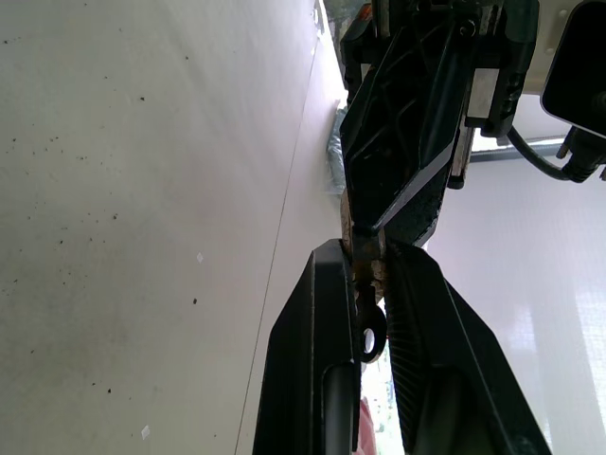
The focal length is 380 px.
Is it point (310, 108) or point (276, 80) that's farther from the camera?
Point (310, 108) sits farther back.

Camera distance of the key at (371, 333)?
That's 8.5 centimeters.

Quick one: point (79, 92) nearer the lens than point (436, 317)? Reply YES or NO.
NO

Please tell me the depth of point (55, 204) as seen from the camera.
Somewhere near 15.6 centimeters.

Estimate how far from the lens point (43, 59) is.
I'd estimate 15.5 centimeters.

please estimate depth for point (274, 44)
Approximately 42.3 centimeters.

